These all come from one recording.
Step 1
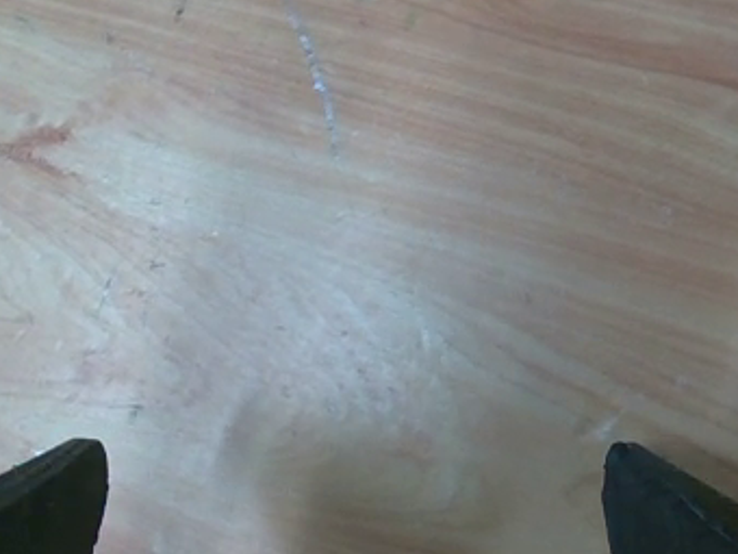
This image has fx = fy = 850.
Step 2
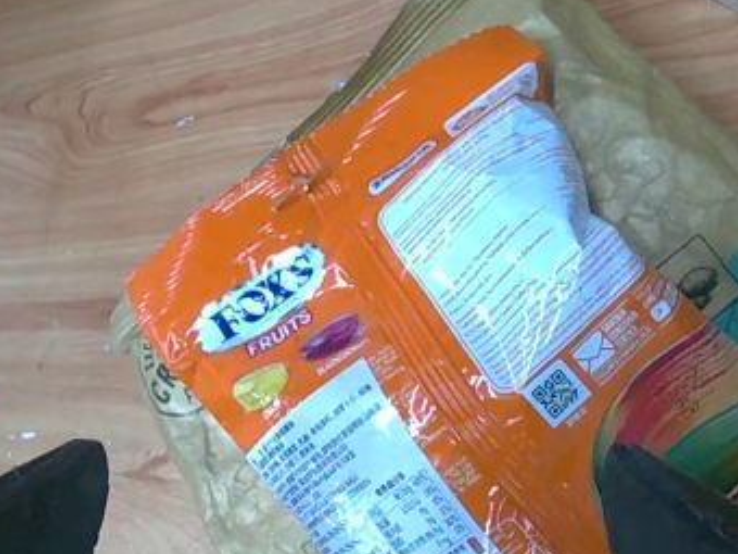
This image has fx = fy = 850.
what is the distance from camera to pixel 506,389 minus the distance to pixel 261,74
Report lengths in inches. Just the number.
-6.3
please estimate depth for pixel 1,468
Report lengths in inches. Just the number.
14.5
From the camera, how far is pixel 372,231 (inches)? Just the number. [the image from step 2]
8.9
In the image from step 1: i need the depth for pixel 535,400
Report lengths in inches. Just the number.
6.1
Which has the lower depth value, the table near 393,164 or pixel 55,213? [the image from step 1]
table near 393,164
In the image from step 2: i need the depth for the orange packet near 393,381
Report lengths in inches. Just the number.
8.3
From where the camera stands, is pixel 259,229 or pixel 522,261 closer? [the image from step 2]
pixel 522,261
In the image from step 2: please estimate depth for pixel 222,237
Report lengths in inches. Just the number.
9.8
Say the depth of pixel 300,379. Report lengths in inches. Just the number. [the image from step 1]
6.7
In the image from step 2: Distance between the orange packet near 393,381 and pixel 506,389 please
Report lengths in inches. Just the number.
1.1
